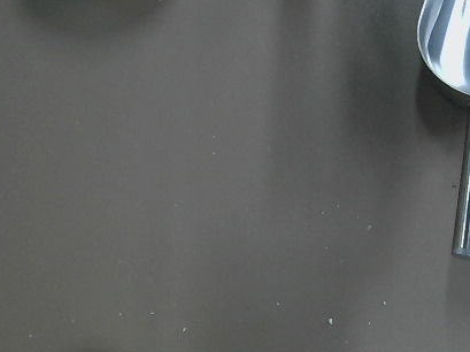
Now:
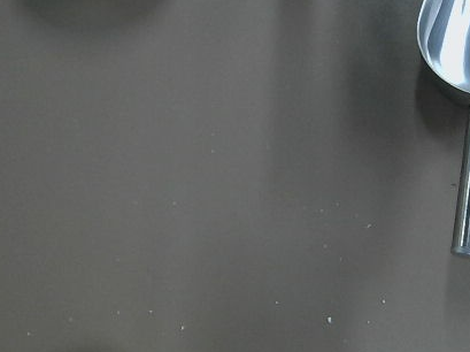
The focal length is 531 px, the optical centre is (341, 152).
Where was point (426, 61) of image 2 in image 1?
[427, 63]
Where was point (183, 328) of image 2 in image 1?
[184, 329]
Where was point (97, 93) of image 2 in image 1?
[98, 96]
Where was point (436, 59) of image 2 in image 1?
[436, 61]
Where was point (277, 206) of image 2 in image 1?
[278, 208]
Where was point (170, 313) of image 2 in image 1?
[172, 314]
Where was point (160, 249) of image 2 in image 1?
[161, 250]
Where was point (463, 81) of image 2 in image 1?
[463, 83]
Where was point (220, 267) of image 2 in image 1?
[221, 269]
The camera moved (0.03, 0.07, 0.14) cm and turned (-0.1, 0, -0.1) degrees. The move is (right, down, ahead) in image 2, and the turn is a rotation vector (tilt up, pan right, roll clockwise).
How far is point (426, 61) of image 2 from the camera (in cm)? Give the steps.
In image 1: (427, 63)
Lens distortion: small
With the camera's turn undone = (427, 63) rotated by (0.1, 0, 0.1) degrees = (427, 62)
Shift in x = 427 - 426 = 1 px, too small to triangulate
Depth by eye ~ 32.8 cm
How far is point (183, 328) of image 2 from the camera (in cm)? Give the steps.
In image 1: (184, 329)
Lens distortion: small
With the camera's turn undone = (184, 329) rotated by (0.1, 0, 0.1) degrees = (184, 328)
Shift in x = 184 - 183 = 1 px, too small to triangulate
Depth by eye ~ 35.3 cm
